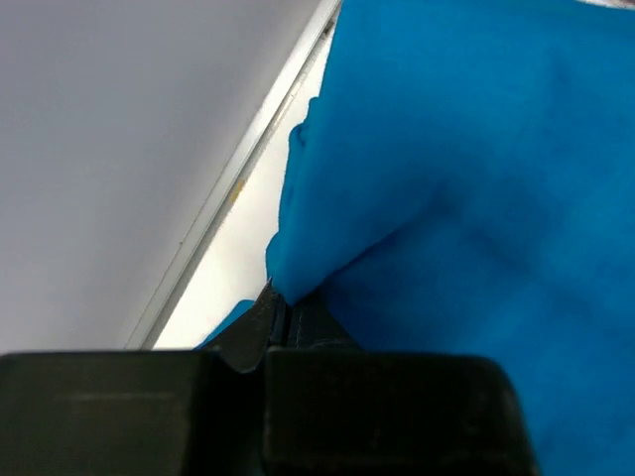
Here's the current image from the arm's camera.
1. Please determine whether pixel 77,309 is closer to the camera than pixel 118,36. Yes or no?
No.
2. Pixel 190,307 vs pixel 511,136: is the first one nearer the camera? Yes or no?
No.
3. How far is the blue t-shirt located at 466,179 from me, looking through this camera? No need to be exact.
Around 14 centimeters.
